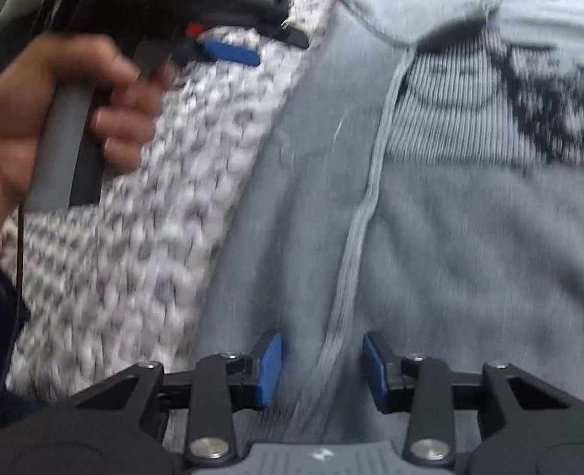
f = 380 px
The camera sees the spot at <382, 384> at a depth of 3.7 in.
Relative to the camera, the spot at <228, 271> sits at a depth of 8.0 in.
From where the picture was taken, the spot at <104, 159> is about 7.0 in away.
